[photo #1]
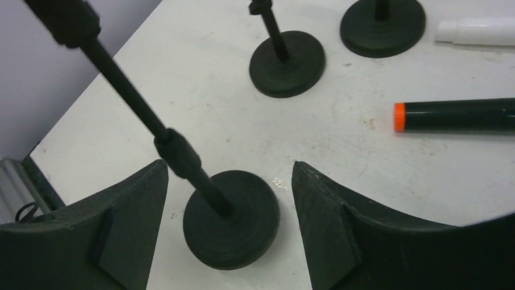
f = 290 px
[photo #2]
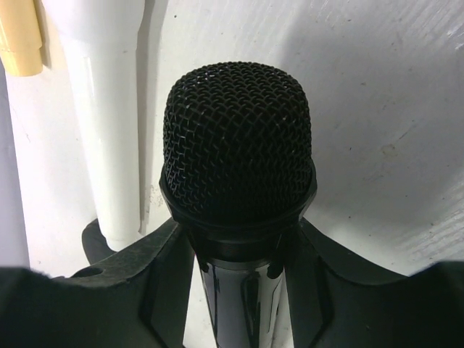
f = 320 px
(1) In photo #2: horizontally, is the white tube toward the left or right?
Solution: Left.
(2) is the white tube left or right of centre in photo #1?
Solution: Right.
